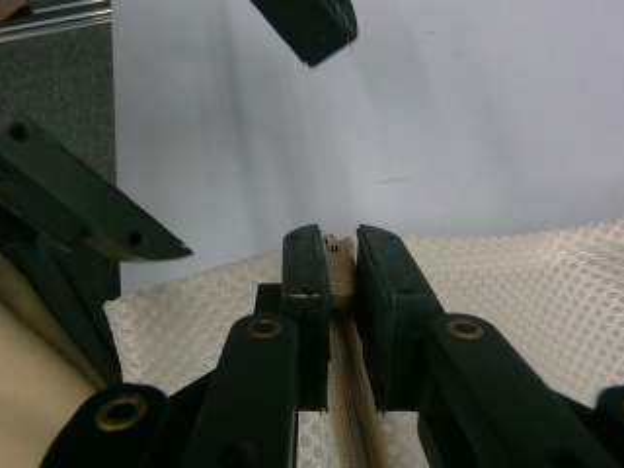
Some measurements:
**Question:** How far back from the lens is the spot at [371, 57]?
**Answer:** 20.0 cm

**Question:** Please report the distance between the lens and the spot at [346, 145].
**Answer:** 18.5 cm

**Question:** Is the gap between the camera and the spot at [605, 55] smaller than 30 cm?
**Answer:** yep

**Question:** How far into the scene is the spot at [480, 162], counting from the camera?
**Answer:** 18.0 cm

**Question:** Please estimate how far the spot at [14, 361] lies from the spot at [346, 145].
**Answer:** 18.2 cm

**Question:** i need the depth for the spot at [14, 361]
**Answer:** 19.3 cm

